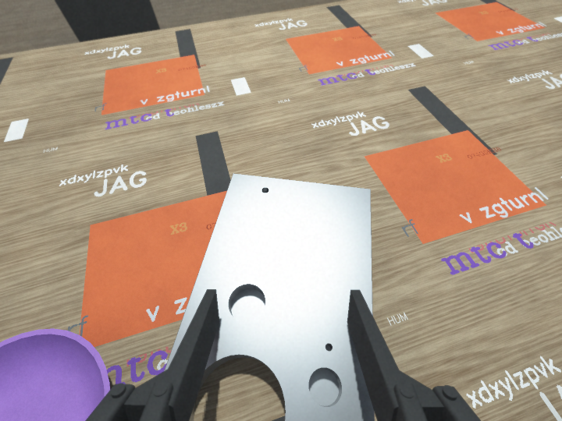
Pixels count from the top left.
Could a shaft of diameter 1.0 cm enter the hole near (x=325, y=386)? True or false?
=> True.
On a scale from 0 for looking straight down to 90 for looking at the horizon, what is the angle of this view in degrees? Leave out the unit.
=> 34
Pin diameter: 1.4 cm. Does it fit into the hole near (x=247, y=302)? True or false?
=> True.
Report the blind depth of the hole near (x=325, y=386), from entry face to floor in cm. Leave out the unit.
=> 1.0
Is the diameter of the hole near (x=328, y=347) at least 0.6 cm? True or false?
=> False.
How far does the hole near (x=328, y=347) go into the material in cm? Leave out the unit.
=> 0.8
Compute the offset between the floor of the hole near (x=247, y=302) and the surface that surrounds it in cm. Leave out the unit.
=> 1.1
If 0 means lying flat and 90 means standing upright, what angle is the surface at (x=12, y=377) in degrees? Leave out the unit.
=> 34
